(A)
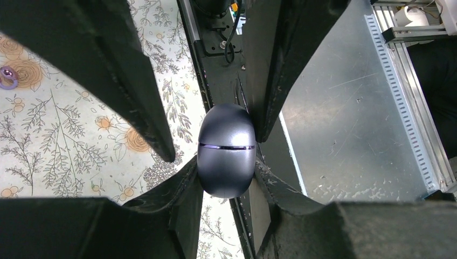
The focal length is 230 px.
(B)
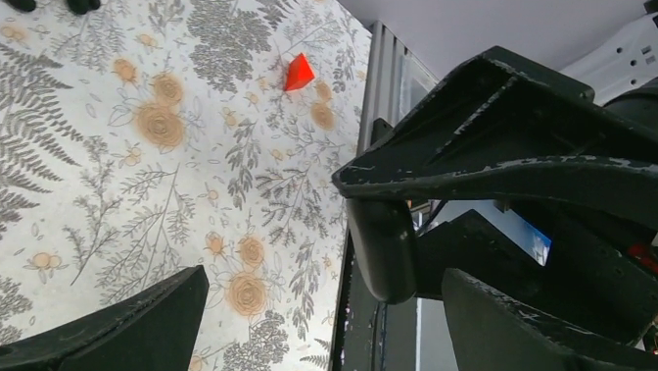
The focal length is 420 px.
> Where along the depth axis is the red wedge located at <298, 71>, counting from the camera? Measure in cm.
49.9
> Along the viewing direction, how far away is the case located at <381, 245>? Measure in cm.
17.2
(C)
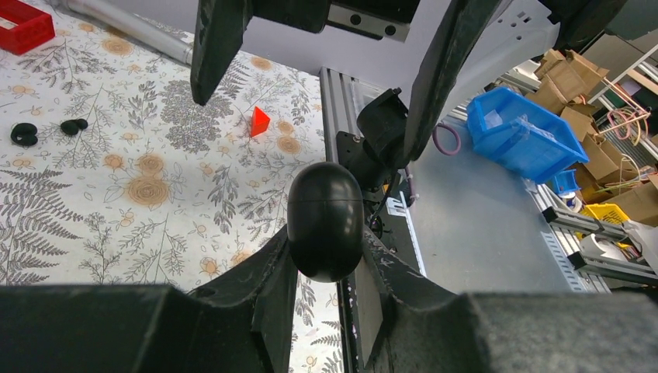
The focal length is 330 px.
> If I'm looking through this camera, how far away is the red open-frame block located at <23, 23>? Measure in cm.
41.9
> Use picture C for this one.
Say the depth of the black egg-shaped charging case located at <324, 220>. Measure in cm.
9.4
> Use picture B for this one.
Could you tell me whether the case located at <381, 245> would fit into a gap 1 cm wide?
Nope.
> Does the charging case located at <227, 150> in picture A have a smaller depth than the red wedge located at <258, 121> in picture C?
Yep.
